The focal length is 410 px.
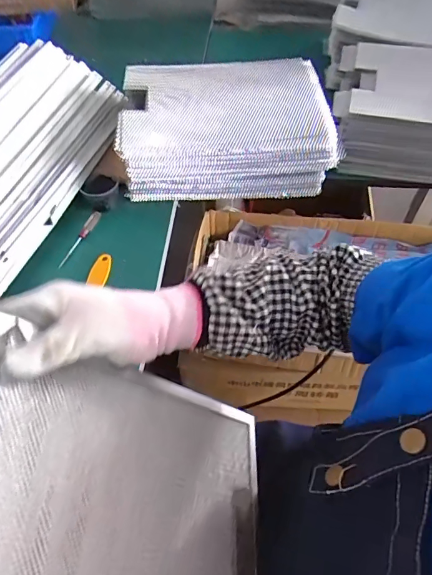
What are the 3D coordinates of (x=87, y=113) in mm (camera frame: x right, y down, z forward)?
(-254, -344, 811)

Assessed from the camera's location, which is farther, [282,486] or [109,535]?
[282,486]

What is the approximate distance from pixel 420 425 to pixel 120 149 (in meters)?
0.57

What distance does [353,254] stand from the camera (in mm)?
407

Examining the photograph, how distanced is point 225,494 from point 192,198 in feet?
1.60

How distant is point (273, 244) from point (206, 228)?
0.502 ft

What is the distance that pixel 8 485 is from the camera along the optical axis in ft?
0.84

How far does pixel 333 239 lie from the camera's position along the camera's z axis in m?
0.88

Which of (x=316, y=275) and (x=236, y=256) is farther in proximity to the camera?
(x=236, y=256)

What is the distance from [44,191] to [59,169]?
8.4 cm

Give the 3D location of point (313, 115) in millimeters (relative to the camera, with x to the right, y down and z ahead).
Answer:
(157, -278, 656)

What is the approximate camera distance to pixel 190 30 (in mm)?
1079

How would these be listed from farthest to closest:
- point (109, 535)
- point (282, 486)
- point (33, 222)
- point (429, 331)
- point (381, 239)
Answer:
point (381, 239) → point (33, 222) → point (282, 486) → point (109, 535) → point (429, 331)

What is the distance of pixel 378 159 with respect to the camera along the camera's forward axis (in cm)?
71.5

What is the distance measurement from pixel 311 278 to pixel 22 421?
0.915 ft

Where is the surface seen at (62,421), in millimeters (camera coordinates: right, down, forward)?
(-112, 98, 300)

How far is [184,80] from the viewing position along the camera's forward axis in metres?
0.74

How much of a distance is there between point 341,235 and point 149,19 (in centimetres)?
78.1

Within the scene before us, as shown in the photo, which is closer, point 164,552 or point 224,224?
point 164,552

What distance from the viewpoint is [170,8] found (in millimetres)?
1041

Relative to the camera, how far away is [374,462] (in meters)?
0.26

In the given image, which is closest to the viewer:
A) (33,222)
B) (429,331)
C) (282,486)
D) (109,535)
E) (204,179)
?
(429,331)

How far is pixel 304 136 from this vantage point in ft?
2.14
